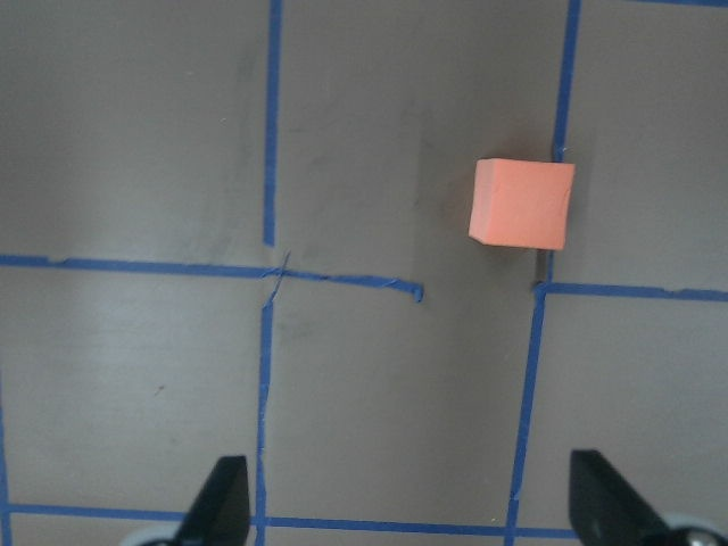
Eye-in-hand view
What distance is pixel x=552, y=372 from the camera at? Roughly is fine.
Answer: Around 472 mm
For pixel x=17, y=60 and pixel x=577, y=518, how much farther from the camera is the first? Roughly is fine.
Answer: Around 279 mm
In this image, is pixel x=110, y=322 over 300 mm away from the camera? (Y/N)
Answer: Y
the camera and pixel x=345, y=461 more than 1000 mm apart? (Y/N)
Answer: N
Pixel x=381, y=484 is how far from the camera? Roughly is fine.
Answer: Around 492 mm
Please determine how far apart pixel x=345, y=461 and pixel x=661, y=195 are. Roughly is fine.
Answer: Around 362 mm
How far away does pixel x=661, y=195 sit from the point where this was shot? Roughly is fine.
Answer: Around 443 mm
